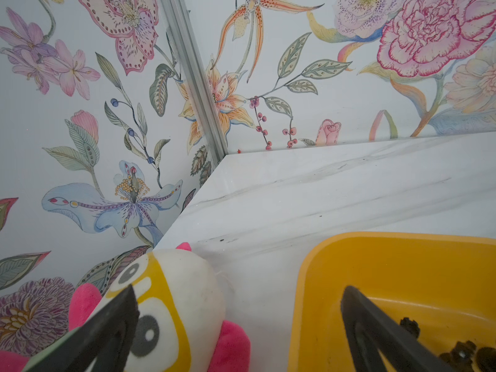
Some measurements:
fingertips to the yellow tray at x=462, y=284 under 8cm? no
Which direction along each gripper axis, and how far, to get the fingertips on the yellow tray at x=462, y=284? 16.5cm to the right; 4.5cm down; 4.1cm forward
